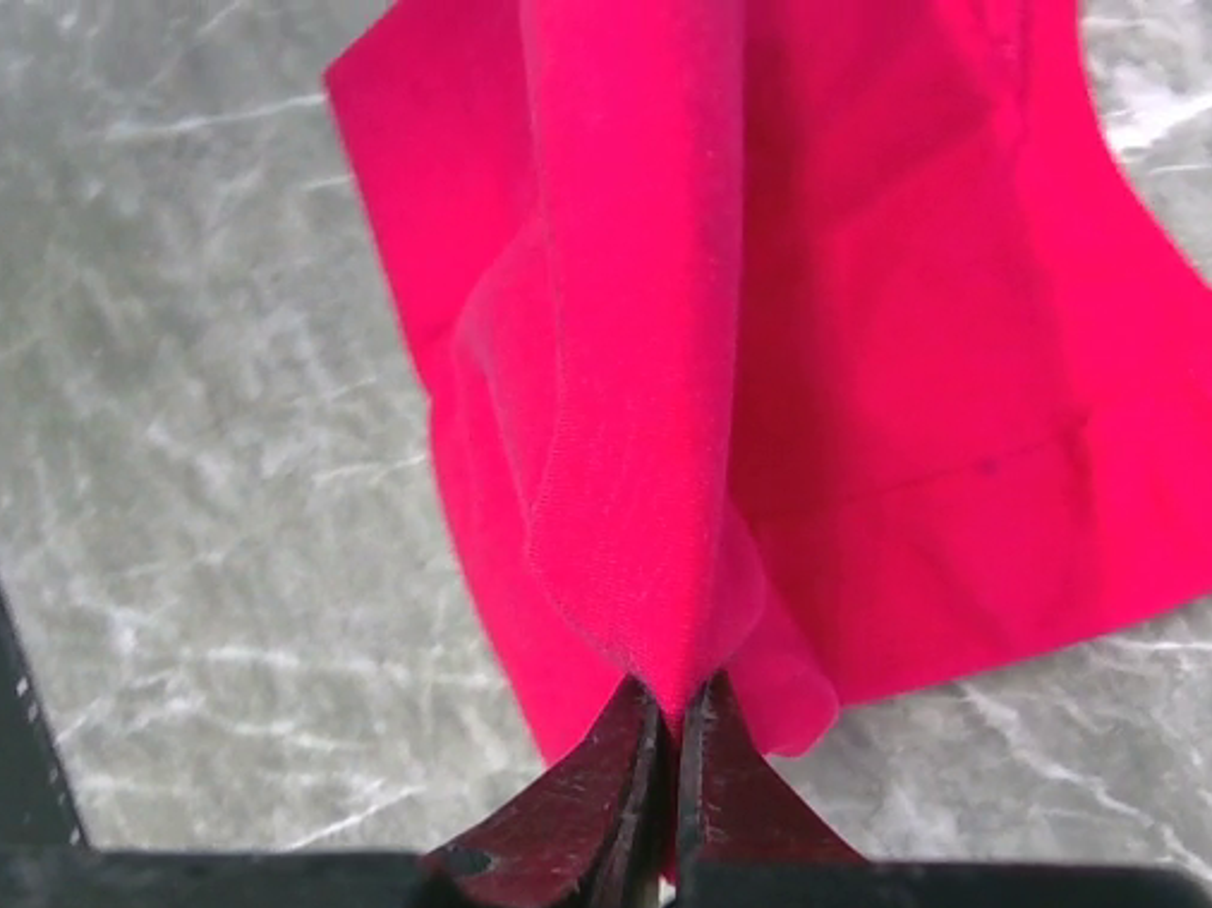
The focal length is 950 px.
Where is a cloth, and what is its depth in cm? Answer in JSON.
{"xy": [841, 396], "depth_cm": 29.1}
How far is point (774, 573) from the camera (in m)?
0.299
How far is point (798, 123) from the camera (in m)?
0.290
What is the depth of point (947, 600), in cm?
28.6
